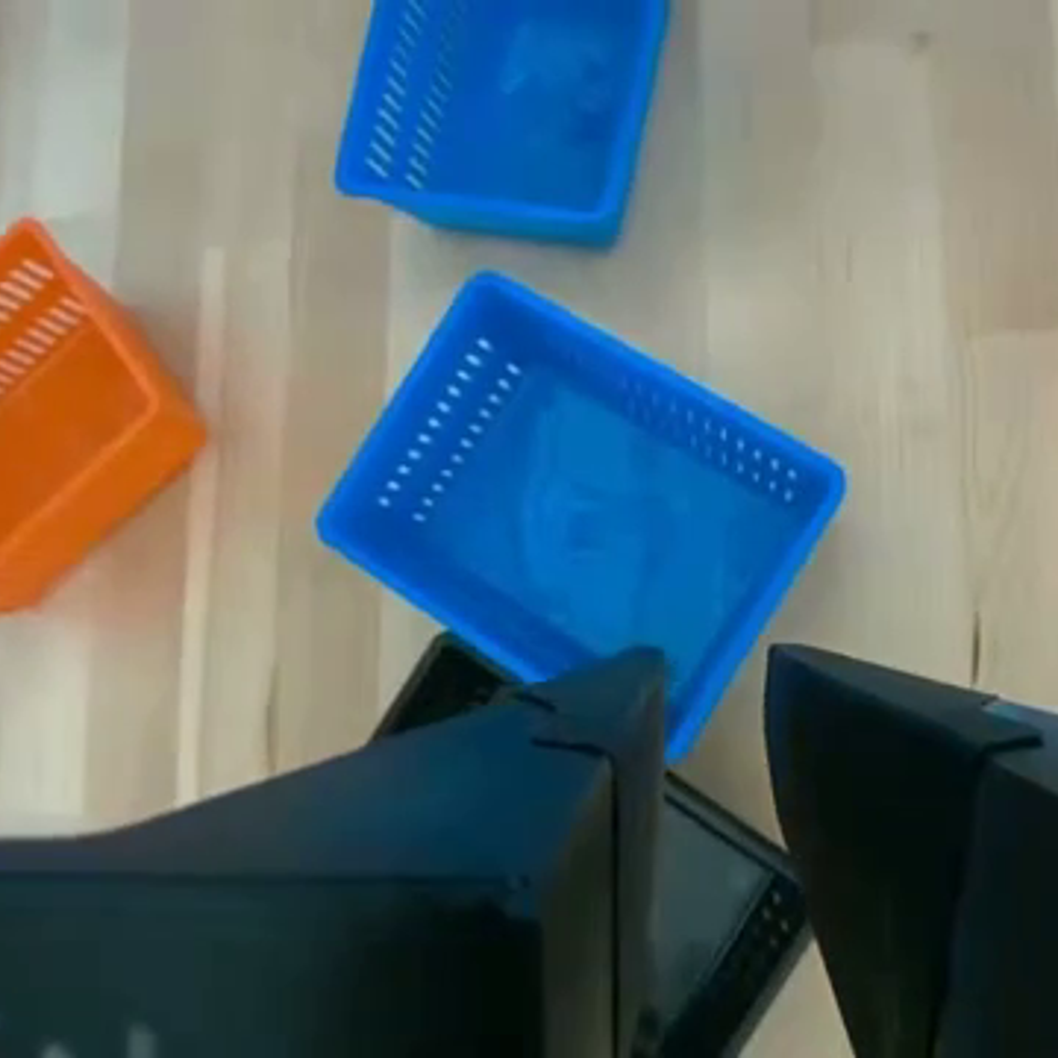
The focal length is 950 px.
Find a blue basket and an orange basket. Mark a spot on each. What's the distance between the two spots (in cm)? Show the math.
Blue basket: pixel (504, 83), depth ≈ 42.1 cm
Orange basket: pixel (7, 430), depth ≈ 45.0 cm
Gap in the image plane ≈ 28.4 cm
Depth gap = 45.0 − 42.1 = 2.9 cm
Straight-line distance = √(gap in the image plane² + depth gap²) = √(28.4² + 2.9²) = 28.5 cm
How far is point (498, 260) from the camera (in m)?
0.414
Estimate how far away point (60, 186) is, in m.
0.464
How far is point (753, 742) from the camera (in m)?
0.368
